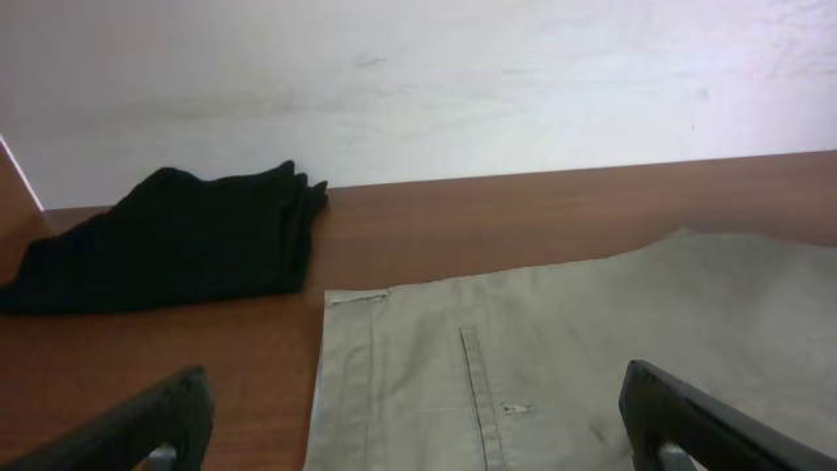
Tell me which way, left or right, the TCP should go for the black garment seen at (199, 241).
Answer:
Left
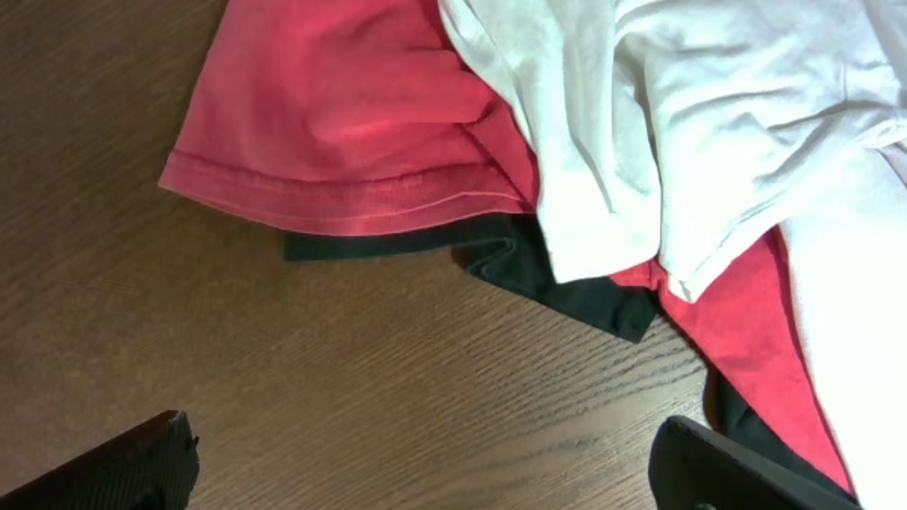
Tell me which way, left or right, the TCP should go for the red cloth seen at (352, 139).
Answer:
Left
